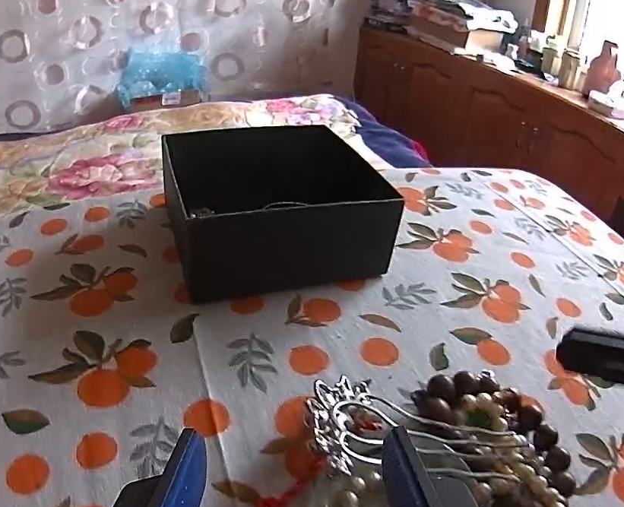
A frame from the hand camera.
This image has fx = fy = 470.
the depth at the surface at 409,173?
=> Estimated at 44.0 centimetres.
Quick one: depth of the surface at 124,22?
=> The surface at 124,22 sits about 172.6 centimetres away.
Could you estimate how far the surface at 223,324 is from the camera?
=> The camera is 25.0 centimetres from the surface at 223,324.
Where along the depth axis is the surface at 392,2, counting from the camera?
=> 200.2 centimetres, roughly.
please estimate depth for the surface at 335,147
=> It's 34.7 centimetres away.
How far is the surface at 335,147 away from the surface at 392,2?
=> I'd say 204.3 centimetres.
